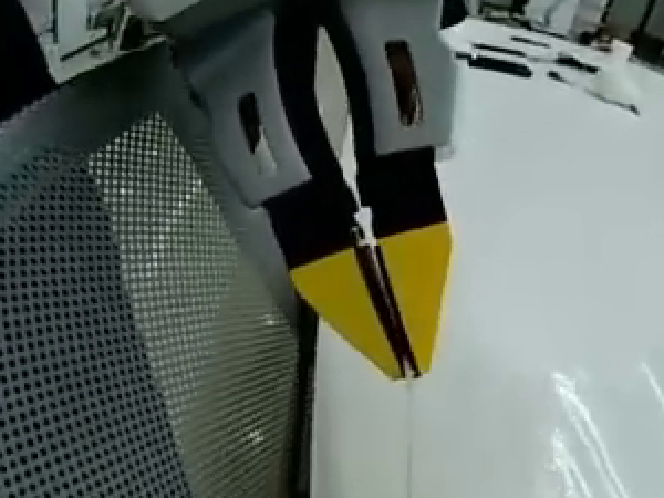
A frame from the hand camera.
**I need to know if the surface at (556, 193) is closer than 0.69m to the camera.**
yes

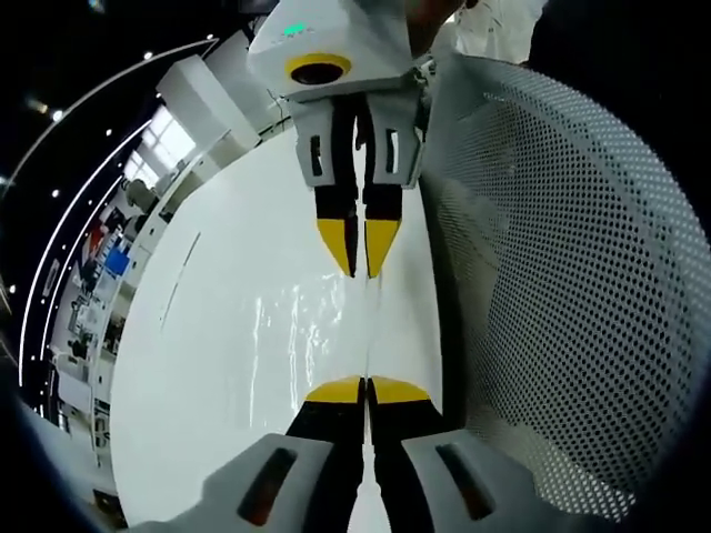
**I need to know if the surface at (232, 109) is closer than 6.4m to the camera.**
yes

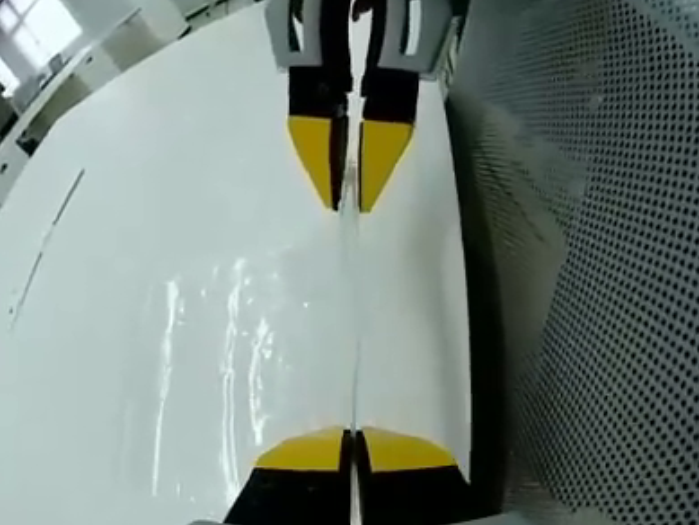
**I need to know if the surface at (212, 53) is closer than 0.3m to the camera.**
no

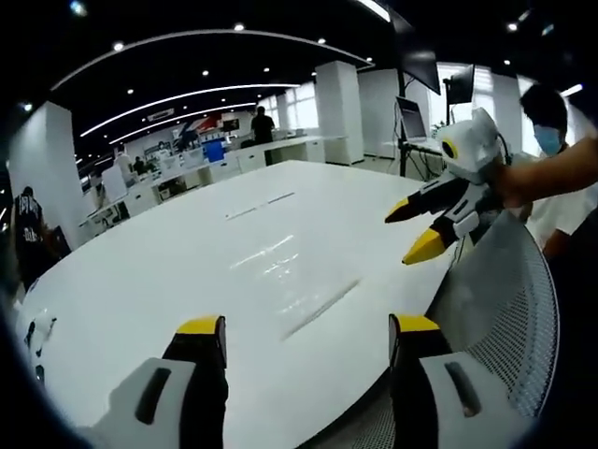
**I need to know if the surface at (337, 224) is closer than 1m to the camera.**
yes

